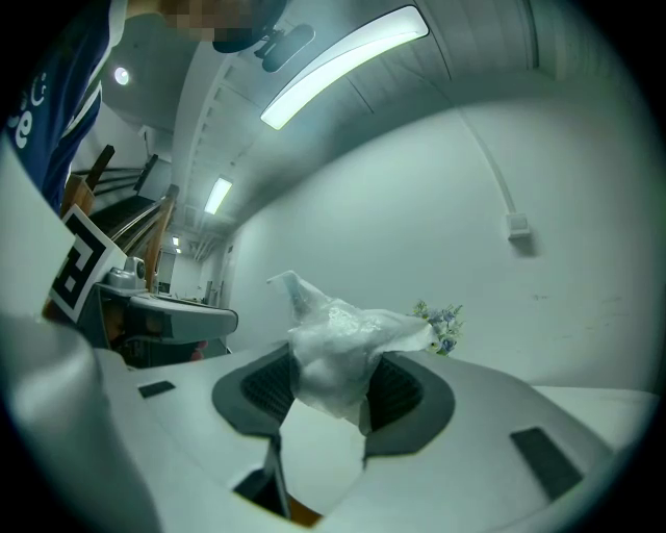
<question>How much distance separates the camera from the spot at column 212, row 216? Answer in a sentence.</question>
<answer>I'd say 268 centimeters.</answer>
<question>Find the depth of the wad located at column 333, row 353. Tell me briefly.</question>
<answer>Maybe 8 centimeters.</answer>
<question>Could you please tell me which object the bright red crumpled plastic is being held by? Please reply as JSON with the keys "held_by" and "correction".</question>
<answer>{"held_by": "the gripper's jaws", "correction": "The crumpled plastic is whitish and translucent, not bright red."}</answer>
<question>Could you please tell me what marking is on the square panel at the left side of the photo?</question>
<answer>A bold black-and-white geometric pattern</answer>
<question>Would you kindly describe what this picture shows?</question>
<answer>A wide fisheye view from a gripper shows its dark-padded jaws holding a crumpled, whitish translucent plastic item in a white-walled room, with a person in a blue top at the upper left.</answer>
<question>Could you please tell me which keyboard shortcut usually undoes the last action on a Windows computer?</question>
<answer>Ctrl+Z</answer>
